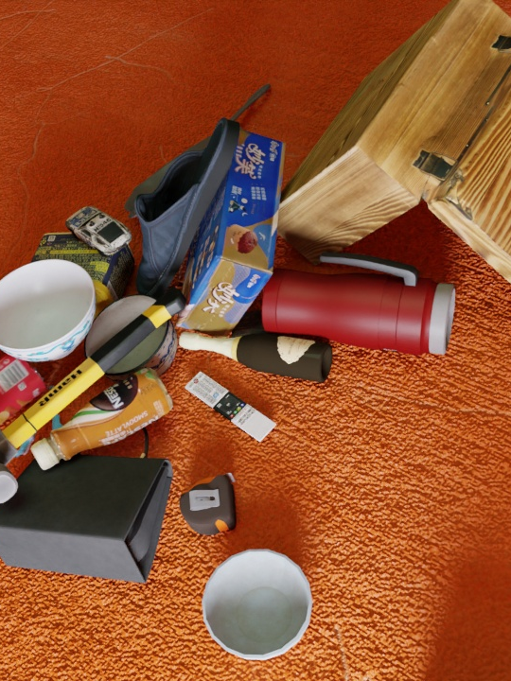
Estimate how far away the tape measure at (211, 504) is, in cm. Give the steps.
Edge pixels: (216, 475), (216, 533)
True span across the view: about 6.2 cm
Apparent span = 533 - 475 = 58 px
Focal length: about 870 px
Distance = focal length * true span / apparent span = 870 * 6.2 / 58 = 93.0 cm
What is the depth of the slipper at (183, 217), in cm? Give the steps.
Edge pixels: (225, 119), (139, 292)
True span across the view: about 23.9 cm
Apparent span = sqrt((225 - 139)^2 + (292 - 119)^2) = 193 px
Distance = focal length * true span / apparent span = 870 * 23.9 / 193 = 107.7 cm
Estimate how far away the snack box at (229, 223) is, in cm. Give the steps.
Edge pixels: (254, 133), (217, 333)
True span across the view: about 24.7 cm
Apparent span = sqrt((254 - 217)^2 + (333 - 133)^2) = 203 px
Distance = focal length * true span / apparent span = 870 * 24.7 / 203 = 105.9 cm
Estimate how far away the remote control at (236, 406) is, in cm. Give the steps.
Edge pixels: (191, 378), (268, 434)
True span across the view: about 10.9 cm
Apparent span = sqrt((268 - 191)^2 + (434 - 378)^2) = 95 px
Distance = focal length * true span / apparent span = 870 * 10.9 / 95 = 99.8 cm
